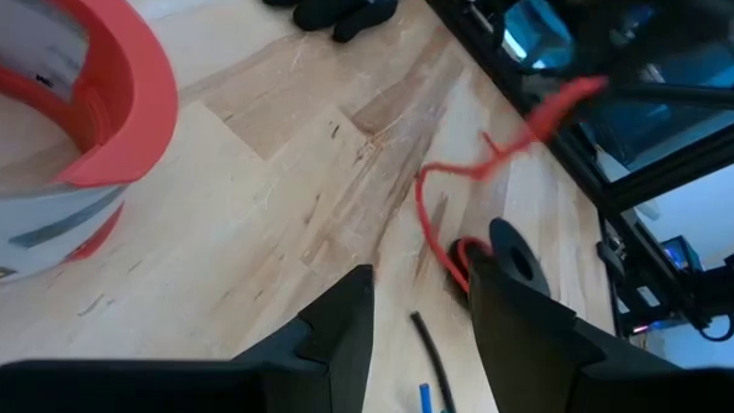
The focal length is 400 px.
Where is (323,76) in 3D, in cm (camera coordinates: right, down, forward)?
(-3.0, -8.9, 27.6)

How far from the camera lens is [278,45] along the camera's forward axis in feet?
0.852

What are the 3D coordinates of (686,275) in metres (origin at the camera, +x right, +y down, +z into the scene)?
(0.513, 0.110, 0.624)

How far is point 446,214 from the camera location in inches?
11.74

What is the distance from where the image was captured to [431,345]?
0.223m

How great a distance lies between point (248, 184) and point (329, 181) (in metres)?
0.052

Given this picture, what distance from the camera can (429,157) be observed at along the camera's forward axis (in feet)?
1.048

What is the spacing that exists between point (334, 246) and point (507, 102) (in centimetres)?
39.4

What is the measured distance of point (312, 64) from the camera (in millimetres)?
273

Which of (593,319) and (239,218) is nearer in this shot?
(239,218)

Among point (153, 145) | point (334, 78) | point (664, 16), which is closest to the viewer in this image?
point (153, 145)

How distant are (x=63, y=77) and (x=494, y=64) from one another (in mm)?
470

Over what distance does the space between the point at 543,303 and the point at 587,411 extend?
0.085 ft

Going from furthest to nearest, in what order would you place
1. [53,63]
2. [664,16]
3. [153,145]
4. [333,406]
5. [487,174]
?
[487,174] → [664,16] → [53,63] → [153,145] → [333,406]

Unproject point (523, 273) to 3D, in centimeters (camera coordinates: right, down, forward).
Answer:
(10.9, 4.7, 27.6)

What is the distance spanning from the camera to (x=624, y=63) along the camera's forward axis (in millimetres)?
193

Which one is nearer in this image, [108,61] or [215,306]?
[108,61]

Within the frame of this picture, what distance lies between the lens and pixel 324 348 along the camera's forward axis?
0.203ft

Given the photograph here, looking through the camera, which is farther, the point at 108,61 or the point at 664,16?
the point at 664,16

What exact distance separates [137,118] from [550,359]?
4.48 inches

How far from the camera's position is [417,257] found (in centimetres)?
25.2

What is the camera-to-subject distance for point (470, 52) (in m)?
0.503

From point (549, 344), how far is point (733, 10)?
202mm
